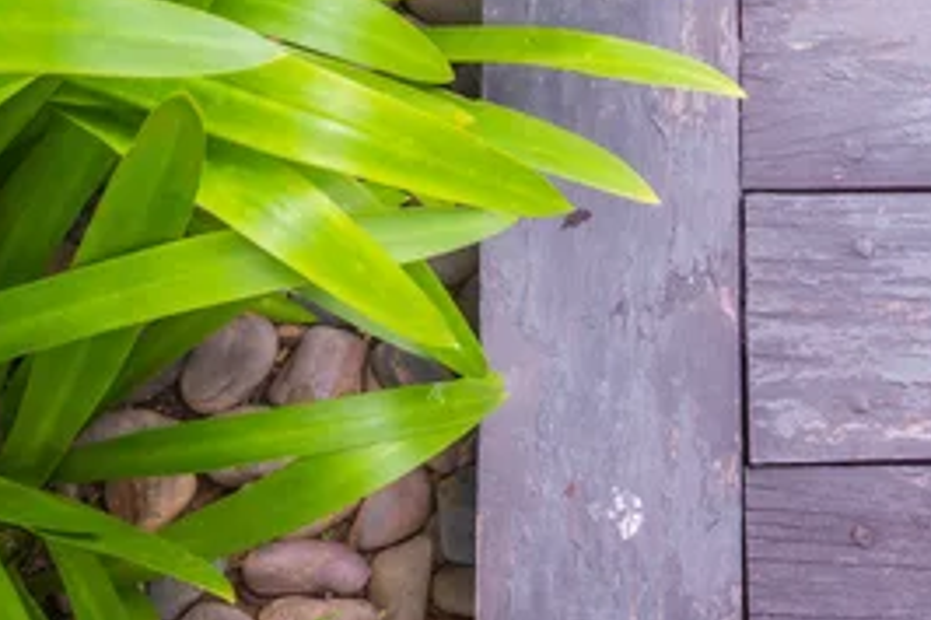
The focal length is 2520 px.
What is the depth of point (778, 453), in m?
1.118
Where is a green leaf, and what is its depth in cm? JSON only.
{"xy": [159, 288], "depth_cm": 91.9}
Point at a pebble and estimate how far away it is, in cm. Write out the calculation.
Location: (302, 569)
Opposite edges: (243, 569), (369, 569)
Size in the image = 369 - 243 = 126 px
True size ≈ 5.5 cm
Depth = focal length * true size / size in the image = 2520 * 5.5 / 126 = 110.0 cm
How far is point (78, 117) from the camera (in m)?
0.969
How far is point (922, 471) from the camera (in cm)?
112.1
